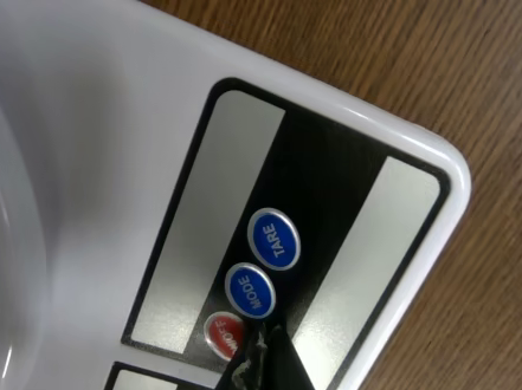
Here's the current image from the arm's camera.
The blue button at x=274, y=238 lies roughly three centimetres from the fingertips.
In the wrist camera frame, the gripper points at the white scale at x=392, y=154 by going up.
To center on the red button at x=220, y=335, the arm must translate left.
